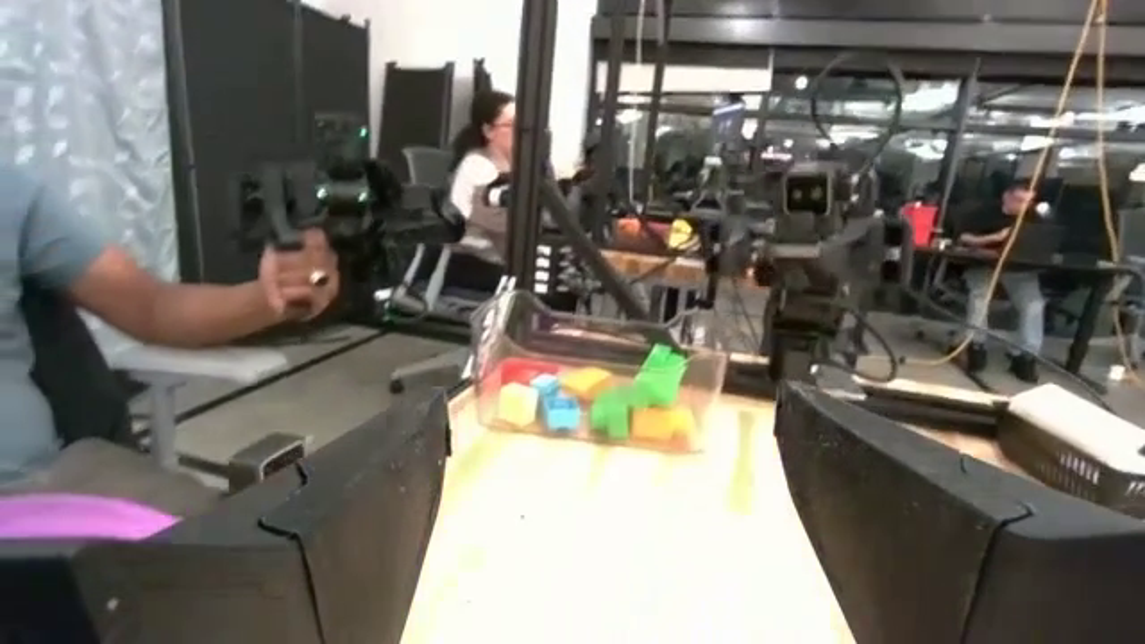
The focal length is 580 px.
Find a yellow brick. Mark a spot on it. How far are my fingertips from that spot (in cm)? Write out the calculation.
Where the fingertips would meet: pixel (625, 415), depth ≈ 10.9 cm
Yellow brick: pixel (585, 381), depth ≈ 54.8 cm
Ahead = object depth − fingertip depth = 54.8 − 10.9 = 43.9 cm
Right of the fingertips ≈ 0.5 cm
Down from the fingertips ≈ 4.3 cm
Straight-line distance = √(ahead² + right² + down²) = √(43.9² + 0.5² + 4.3²) = 44.1 cm
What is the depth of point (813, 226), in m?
0.552
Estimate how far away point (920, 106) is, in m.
4.191
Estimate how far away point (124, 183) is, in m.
2.181
